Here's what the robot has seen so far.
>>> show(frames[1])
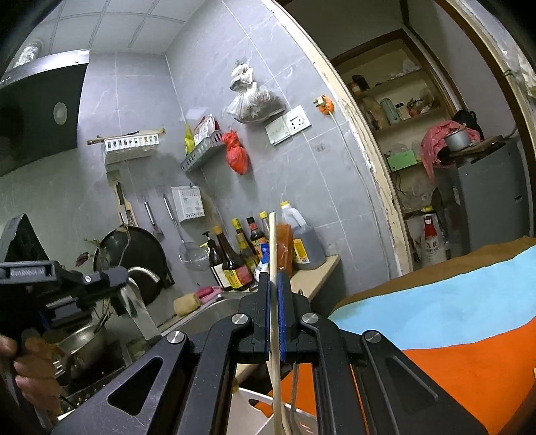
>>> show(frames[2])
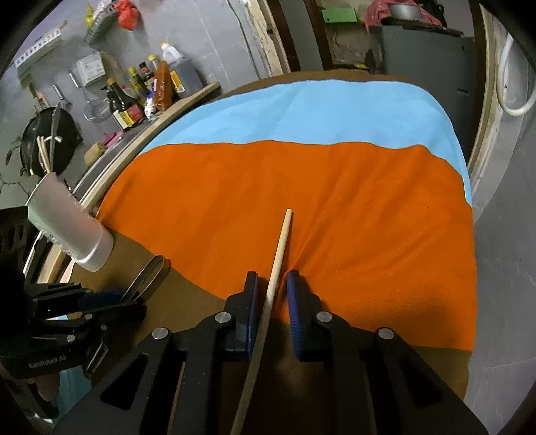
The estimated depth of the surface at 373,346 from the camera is 6cm.
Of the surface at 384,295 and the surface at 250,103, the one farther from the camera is the surface at 250,103.
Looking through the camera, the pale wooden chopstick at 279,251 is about 13cm away.
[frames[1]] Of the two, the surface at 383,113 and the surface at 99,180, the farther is the surface at 383,113.
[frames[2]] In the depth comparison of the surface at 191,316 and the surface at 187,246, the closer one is the surface at 191,316.
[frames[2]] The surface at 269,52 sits 47cm from the camera.
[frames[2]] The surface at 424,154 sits 13cm from the camera.
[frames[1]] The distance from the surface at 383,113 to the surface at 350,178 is 140cm.
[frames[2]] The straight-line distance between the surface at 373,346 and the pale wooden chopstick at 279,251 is 8cm.
